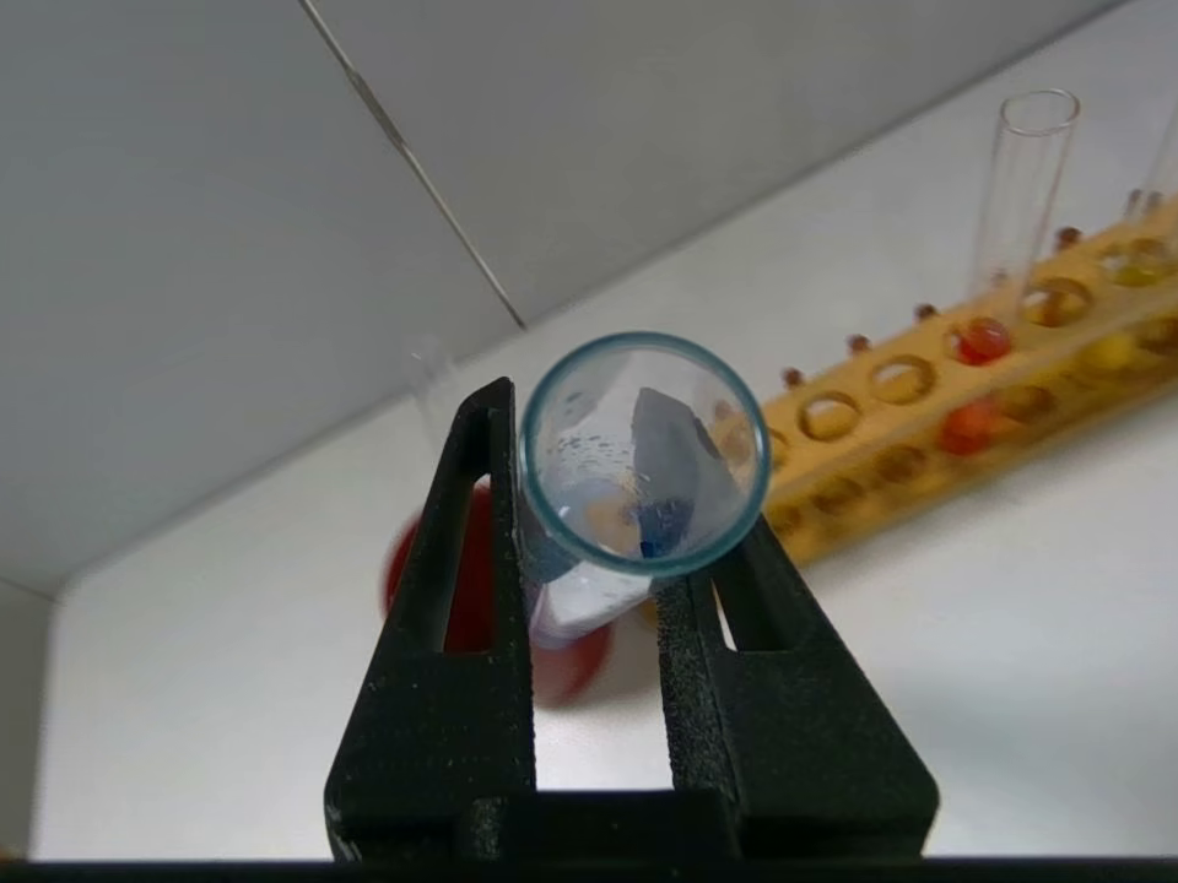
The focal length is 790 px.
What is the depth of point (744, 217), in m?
0.485
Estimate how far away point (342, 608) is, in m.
0.466
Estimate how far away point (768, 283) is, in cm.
45.3
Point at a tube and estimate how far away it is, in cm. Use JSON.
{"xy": [1039, 114], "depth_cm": 21.4}
